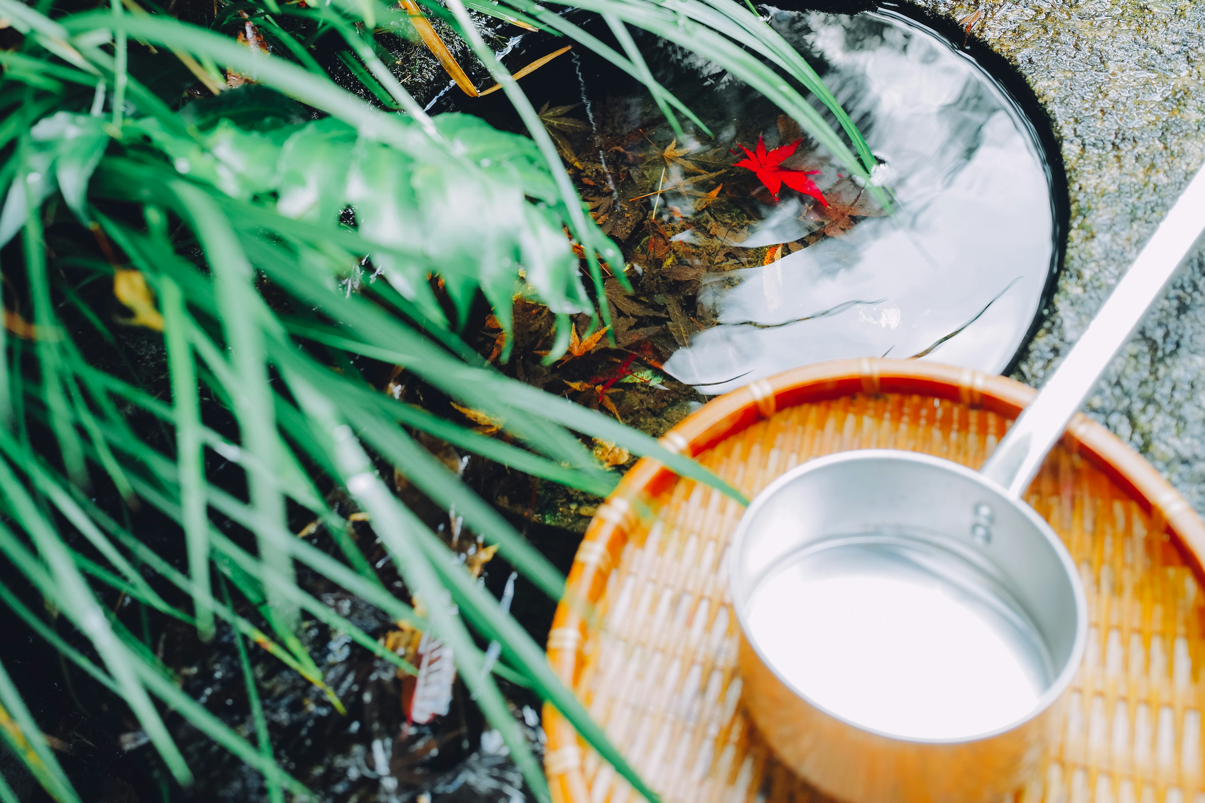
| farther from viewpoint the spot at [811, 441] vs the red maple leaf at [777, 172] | the red maple leaf at [777, 172] |
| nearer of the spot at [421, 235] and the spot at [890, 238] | the spot at [421, 235] |
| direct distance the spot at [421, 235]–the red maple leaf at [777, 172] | 25.1 centimeters |
